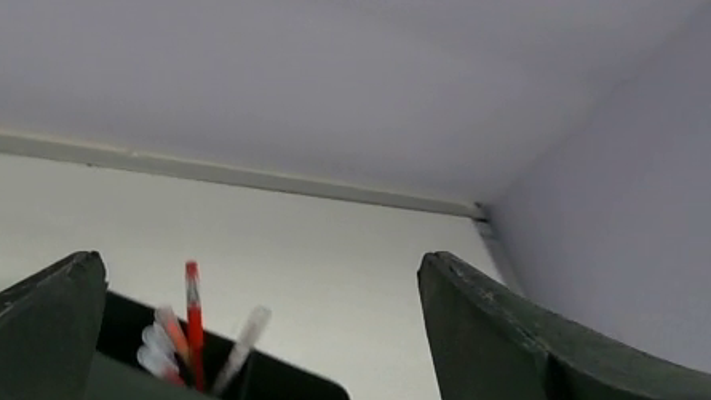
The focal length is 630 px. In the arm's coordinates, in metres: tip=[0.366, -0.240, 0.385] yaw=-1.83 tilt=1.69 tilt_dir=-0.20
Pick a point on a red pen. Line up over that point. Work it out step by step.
Red pen: pixel (195, 333)
Going straight down, the gripper lands: below the image
Offset right in the image ~ 0.068 m
Offset up in the image ~ 0.163 m
Image right, in the arm's axes = (cos(yaw), sin(yaw)) = (cos(-1.83), sin(-1.83)) = (-0.256, -0.967)
Image up, in the arm's axes = (-sin(yaw), cos(yaw)) = (0.967, -0.256)
Move = offset right * image right + offset up * image up = 0.068 * (-0.256, -0.967) + 0.163 * (0.967, -0.256) = (0.140, -0.107) m
Target = tip + move = (0.366, -0.240) + (0.140, -0.107) = (0.506, -0.347) m
Length of the move = sqrt(0.140**2 + (-0.107)**2) = 0.176 m
Already lined up (within 0.02 m)? 0.176 >= 0.02, so no
